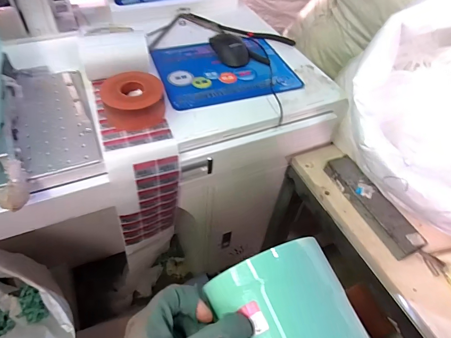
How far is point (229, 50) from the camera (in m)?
0.632
